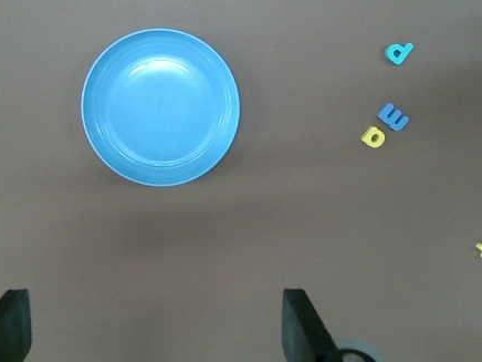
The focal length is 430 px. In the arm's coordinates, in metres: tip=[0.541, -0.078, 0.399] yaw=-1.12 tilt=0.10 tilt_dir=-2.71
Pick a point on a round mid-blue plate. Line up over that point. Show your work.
Round mid-blue plate: pixel (160, 101)
Going straight down, the gripper lands at: (177, 126)
Offset right in the picture ≈ -0.021 m
Offset up in the picture ≈ 0.033 m
Picture right, in the arm's axes = (cos(yaw), sin(yaw)) = (cos(-1.12), sin(-1.12)) = (0.436, -0.900)
Picture up, in the arm's axes = (-sin(yaw), cos(yaw)) = (0.900, 0.436)
Move = offset right × picture right + offset up × picture up = -0.021 × (0.436, -0.900) + 0.033 × (0.900, 0.436) = (0.021, 0.033) m
New position = tip + move = (0.541, -0.078) + (0.021, 0.033) = (0.562, -0.045) m
Distance to move = √(0.021² + 0.033²) = 0.039 m
Already lined up (within 0.02 m)? 0.039 ≥ 0.02, so no
